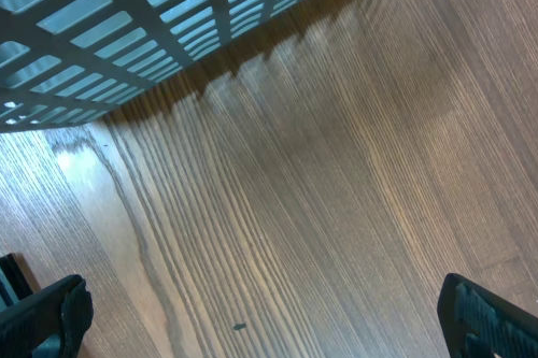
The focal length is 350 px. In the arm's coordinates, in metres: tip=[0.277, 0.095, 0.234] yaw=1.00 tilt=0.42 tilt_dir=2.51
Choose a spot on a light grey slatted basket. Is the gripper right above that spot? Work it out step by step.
Light grey slatted basket: at (45, 46)
Spot straight below the gripper: (257, 197)
Offset right in the image ≈ -0.085 m
Offset up in the image ≈ 0.081 m
Image right, in the arm's axes = (cos(yaw), sin(yaw)) = (cos(1.00), sin(1.00)) = (0.540, 0.841)
Image up, in the arm's axes = (-sin(yaw), cos(yaw)) = (-0.841, 0.540)
Move = offset right × image right + offset up × image up = -0.085 × (0.540, 0.841) + 0.081 × (-0.841, 0.540) = (-0.114, -0.028) m
Goal = tip + move = (0.277, 0.095) + (-0.114, -0.028) = (0.163, 0.067) m
Length of the move = √((-0.114)² + (-0.028)²) = 0.117 m
Lined up (within 0.02 m)? 0.117 ≥ 0.02, so no
